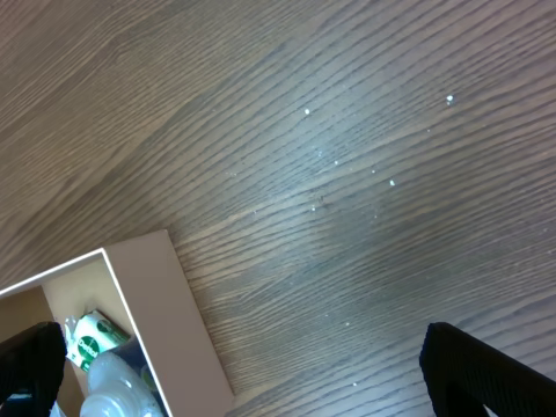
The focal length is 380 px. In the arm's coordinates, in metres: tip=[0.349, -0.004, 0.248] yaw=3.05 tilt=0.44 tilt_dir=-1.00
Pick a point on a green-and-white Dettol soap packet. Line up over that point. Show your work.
Green-and-white Dettol soap packet: pixel (95, 335)
Where the gripper would land: (317, 221)
Offset right in the picture: about -0.221 m
Offset up in the picture: about -0.127 m
Picture right, in the arm's axes = (cos(yaw), sin(yaw)) = (cos(3.05), sin(3.05)) = (-0.996, 0.091)
Picture up, in the arm's axes = (-sin(yaw), cos(yaw)) = (-0.091, -0.996)
Move = offset right * picture right + offset up * picture up = -0.221 * (-0.996, 0.091) + (-0.127) * (-0.091, -0.996) = (0.232, 0.106) m
New position = tip + move = (0.349, -0.004) + (0.232, 0.106) = (0.581, 0.102) m
Distance to move = sqrt(0.232^2 + 0.106^2) = 0.255 m
Lined up before moving (within 0.02 m)? 0.255 >= 0.02, so no
